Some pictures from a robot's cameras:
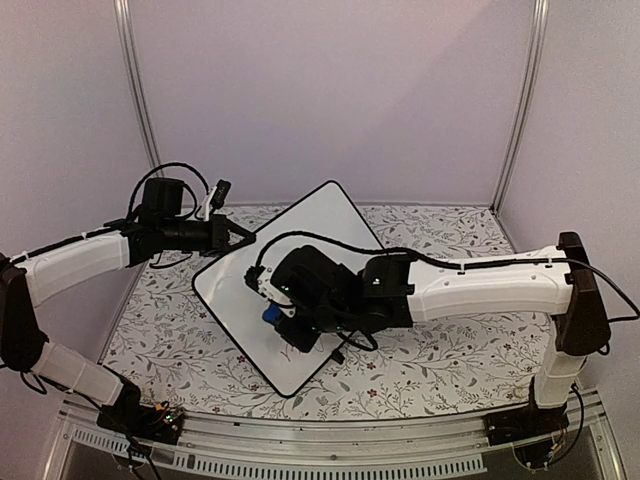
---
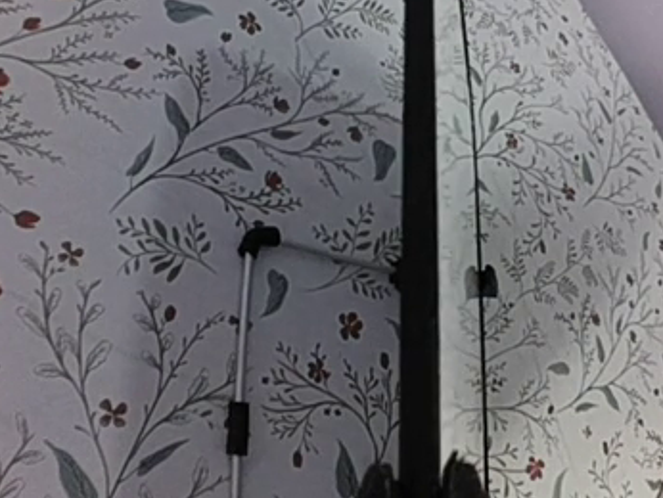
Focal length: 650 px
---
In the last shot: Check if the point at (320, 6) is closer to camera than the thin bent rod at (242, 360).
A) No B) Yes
A
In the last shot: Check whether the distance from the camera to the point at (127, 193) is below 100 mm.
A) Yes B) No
B
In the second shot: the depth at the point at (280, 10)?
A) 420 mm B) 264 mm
A
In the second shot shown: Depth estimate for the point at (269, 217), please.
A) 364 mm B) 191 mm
A
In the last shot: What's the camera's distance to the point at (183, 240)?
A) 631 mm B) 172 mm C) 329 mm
C
